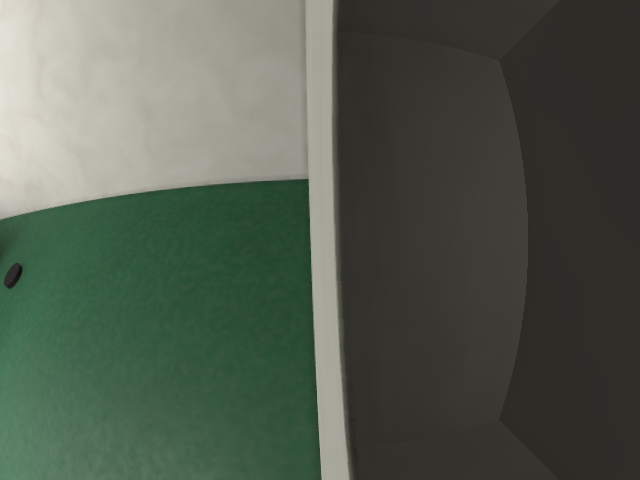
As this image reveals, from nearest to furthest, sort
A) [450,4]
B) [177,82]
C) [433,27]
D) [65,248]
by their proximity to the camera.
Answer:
[450,4], [433,27], [177,82], [65,248]

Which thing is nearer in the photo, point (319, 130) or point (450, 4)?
point (319, 130)

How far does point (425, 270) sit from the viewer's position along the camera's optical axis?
22.4 cm

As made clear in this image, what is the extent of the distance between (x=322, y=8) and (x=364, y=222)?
47.6cm

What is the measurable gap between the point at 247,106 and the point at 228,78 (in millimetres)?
226

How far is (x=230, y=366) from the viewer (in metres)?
1.014

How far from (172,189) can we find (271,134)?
949 millimetres

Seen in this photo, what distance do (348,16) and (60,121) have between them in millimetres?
2340

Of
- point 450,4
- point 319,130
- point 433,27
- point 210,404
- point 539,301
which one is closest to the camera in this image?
point 319,130

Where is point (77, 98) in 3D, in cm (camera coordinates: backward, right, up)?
(-116.8, -179.6, 104.8)

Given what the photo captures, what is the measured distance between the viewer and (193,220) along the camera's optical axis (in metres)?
1.637

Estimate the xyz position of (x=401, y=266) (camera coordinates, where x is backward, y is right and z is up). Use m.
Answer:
(-0.290, 0.092, -0.030)

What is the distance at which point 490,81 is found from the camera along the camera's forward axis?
4.24 inches

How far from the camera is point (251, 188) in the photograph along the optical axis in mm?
1864

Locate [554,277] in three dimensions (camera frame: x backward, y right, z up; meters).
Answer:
(-0.081, 0.100, -0.016)

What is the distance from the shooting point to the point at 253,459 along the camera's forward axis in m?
0.747

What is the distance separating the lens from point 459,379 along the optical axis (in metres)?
0.153

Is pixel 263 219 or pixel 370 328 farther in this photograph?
pixel 263 219

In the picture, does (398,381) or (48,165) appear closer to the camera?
(398,381)

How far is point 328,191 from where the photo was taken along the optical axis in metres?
0.024

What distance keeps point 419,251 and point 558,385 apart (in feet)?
0.582

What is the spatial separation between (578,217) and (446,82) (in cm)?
13.8

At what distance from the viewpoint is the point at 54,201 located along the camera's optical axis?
1.785 meters
